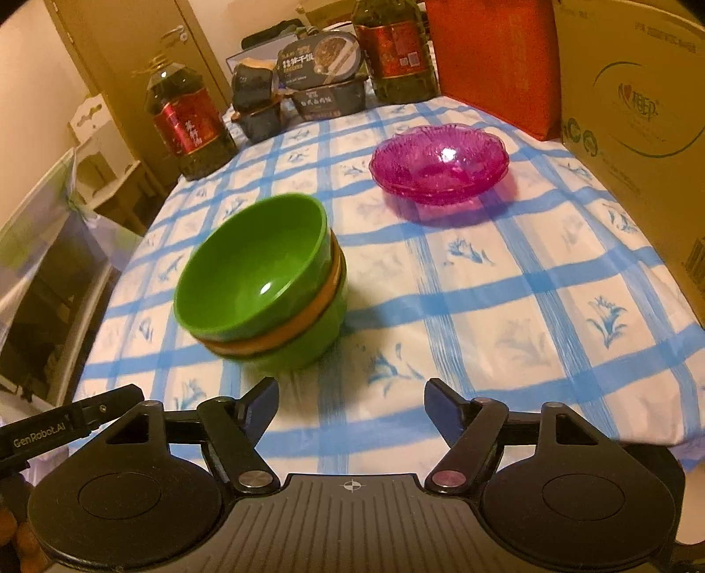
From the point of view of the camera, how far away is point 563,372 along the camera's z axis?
233mm

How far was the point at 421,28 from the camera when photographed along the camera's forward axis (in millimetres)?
521

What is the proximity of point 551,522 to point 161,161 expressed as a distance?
2.41 metres

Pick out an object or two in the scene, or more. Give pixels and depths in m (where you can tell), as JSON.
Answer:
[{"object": "red bag", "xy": [493, 61], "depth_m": 0.422}, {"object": "cardboard box", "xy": [638, 110]}, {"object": "blue-checked tablecloth", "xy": [506, 318], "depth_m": 0.281}]

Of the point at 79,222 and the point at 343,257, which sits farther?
the point at 79,222

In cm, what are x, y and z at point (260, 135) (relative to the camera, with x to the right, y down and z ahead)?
(-21.9, -41.2, 70.6)

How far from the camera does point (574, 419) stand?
0.236 ft

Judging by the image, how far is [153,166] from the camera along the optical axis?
1647mm

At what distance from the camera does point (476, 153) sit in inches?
15.84

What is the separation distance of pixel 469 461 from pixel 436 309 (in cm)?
25.3

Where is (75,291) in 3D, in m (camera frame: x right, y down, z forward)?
(-1.195, -0.064, 1.068)

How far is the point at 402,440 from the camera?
24.5 centimetres

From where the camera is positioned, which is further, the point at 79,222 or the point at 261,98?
the point at 79,222

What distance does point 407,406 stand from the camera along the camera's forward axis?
26.0 centimetres

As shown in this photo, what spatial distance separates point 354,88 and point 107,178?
1.64 m

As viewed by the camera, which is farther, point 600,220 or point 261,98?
point 261,98

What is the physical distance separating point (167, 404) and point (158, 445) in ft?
1.07

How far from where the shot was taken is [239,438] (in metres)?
0.07
